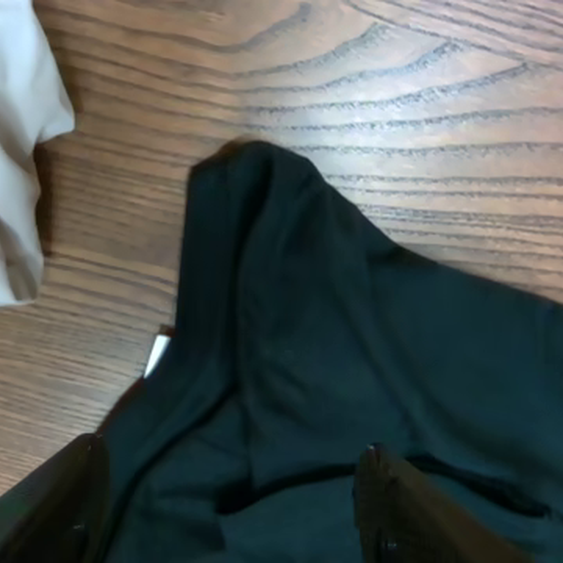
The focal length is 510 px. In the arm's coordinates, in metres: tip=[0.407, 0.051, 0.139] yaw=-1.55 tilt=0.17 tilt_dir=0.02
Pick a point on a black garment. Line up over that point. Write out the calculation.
Black garment: pixel (347, 346)
Spot straight below the gripper: (234, 269)
Offset right in the image ≈ 0.054 m
Offset up in the image ≈ -0.037 m
Image right, in the arm's axes = (cos(yaw), sin(yaw)) = (cos(-1.55), sin(-1.55)) = (0.021, -1.000)
Image up, in the arm's axes = (-sin(yaw), cos(yaw)) = (1.000, 0.021)
Move = offset right × image right + offset up × image up = 0.054 × (0.021, -1.000) + (-0.037) × (1.000, 0.021) = (-0.036, -0.055) m
New position = tip + move = (0.407, 0.051) + (-0.036, -0.055) = (0.371, -0.004) m
Distance to move = √((-0.036)² + (-0.055)²) = 0.066 m
Lined up before the move (within 0.02 m)? 0.066 ≥ 0.02, so no
